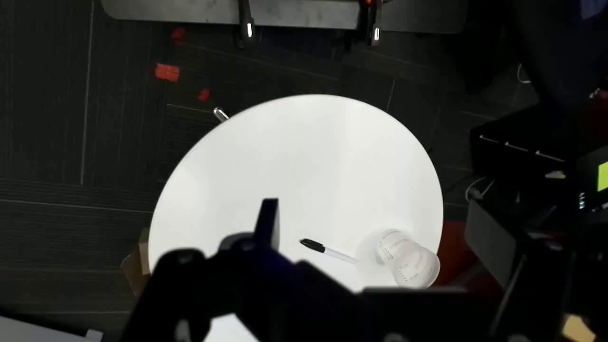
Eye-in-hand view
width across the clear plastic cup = 8cm
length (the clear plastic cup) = 13cm
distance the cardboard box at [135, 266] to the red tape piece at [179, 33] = 77cm
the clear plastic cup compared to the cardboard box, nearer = The clear plastic cup
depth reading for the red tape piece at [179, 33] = 114cm
